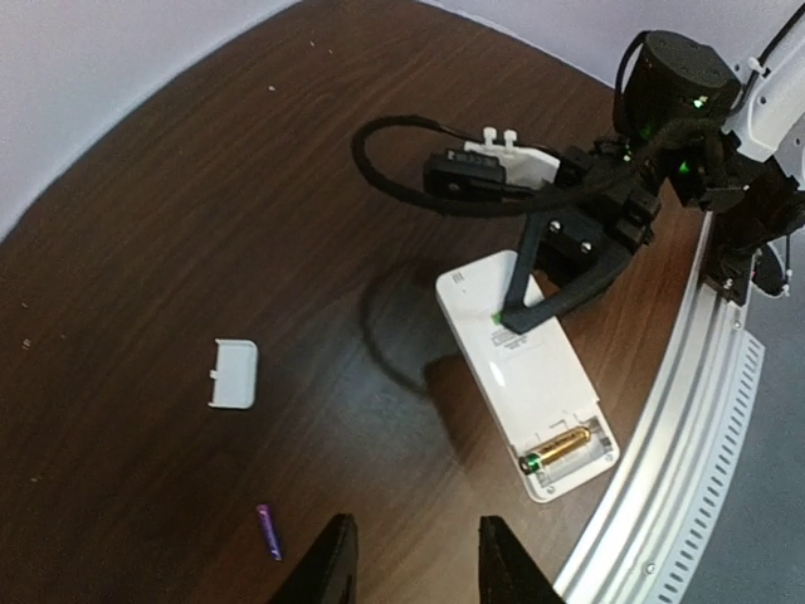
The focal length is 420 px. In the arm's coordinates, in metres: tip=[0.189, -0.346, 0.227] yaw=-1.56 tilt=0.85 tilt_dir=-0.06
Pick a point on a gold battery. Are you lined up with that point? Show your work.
Gold battery: at (574, 439)
Going straight down, the gripper lands at: (390, 506)
Offset right in the picture ≈ 0.090 m
Offset up in the picture ≈ 0.035 m
Picture right, in the arm's axes = (cos(yaw), sin(yaw)) = (cos(-1.56), sin(-1.56)) = (0.011, -1.000)
Picture up, in the arm's axes = (-sin(yaw), cos(yaw)) = (1.000, 0.011)
Move = offset right * picture right + offset up * picture up = 0.090 * (0.011, -1.000) + 0.035 * (1.000, 0.011) = (0.036, -0.090) m
New position = tip + move = (0.189, -0.346) + (0.036, -0.090) = (0.225, -0.436) m
Distance to move = sqrt(0.036^2 + (-0.090)^2) = 0.097 m
Lined up (within 0.02 m)? 0.097 >= 0.02, so no
